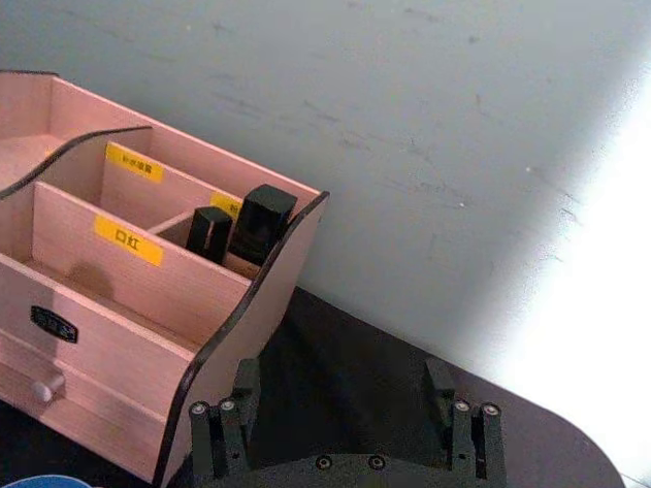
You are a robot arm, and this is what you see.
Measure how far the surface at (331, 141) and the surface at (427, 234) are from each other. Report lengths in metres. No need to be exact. 0.13
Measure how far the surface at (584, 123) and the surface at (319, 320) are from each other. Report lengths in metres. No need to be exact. 0.29
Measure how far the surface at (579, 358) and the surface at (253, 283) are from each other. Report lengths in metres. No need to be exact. 0.35
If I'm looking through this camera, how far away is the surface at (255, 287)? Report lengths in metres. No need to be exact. 0.23
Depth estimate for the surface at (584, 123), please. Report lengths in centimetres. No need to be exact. 33
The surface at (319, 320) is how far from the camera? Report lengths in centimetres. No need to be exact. 40
